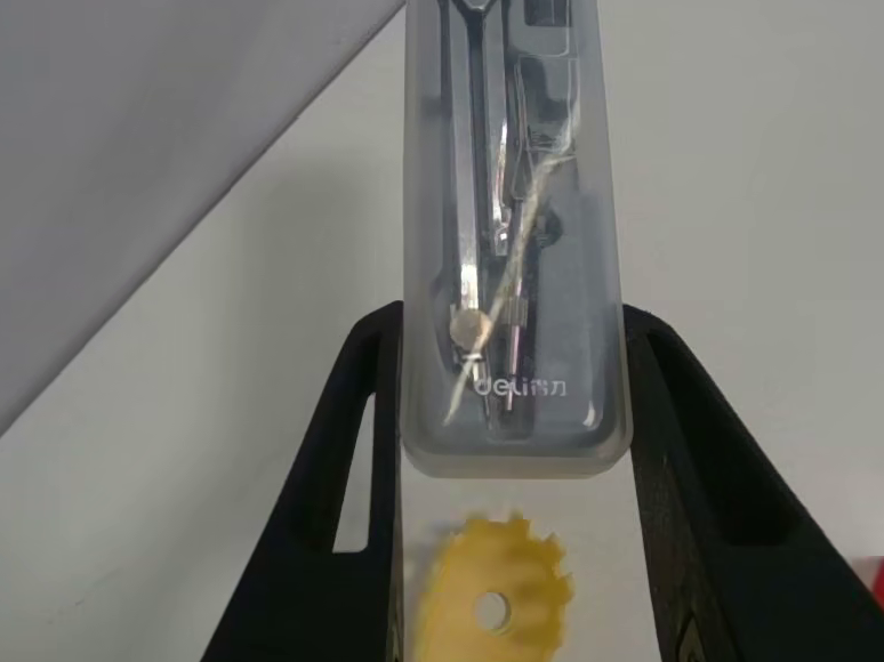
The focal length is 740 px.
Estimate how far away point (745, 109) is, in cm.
26.7
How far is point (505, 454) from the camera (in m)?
0.106
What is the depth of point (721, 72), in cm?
27.4
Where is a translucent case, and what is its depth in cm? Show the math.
Location: (513, 406)
Opposite edges: (404, 206), (612, 206)
Span in pixels = 612 − 404 = 208 px
Real span ≈ 3.3 cm
Distance = focal length × real span / span in pixels = 740 × 3.3 / 208 = 11.7 cm
